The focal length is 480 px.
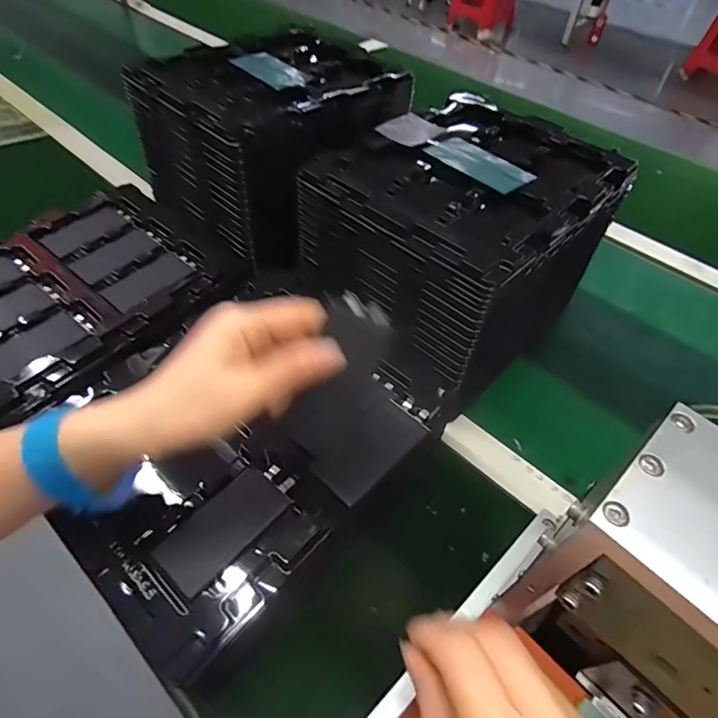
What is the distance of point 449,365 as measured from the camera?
0.426 meters

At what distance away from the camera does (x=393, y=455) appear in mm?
344

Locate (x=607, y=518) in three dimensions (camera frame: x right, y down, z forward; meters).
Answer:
(0.094, 0.060, 0.180)

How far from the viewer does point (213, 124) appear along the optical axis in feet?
1.540

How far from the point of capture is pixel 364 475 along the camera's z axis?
33.5 cm

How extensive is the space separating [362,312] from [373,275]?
0.590 feet

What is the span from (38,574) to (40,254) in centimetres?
49.2

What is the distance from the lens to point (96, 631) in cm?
75.2

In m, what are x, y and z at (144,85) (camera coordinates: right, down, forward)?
(-0.233, -0.297, 0.520)

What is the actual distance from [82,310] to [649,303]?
2.159ft

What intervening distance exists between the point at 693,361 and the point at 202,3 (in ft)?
4.975

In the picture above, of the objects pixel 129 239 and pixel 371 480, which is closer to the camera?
pixel 371 480

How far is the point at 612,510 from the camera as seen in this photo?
0.182 m

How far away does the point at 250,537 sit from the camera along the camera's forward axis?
317mm

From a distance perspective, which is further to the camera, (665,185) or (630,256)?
(665,185)

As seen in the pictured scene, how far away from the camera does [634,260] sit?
2.008 feet

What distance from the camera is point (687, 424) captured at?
208 mm

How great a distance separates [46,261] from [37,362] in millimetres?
149

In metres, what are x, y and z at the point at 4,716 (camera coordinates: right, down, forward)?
(-0.494, 0.498, 0.666)

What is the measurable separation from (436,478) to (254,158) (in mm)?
363

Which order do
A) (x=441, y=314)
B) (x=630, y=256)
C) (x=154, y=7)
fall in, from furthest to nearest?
(x=154, y=7)
(x=630, y=256)
(x=441, y=314)

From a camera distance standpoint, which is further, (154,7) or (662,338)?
(154,7)

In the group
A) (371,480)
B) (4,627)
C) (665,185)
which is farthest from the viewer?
(665,185)
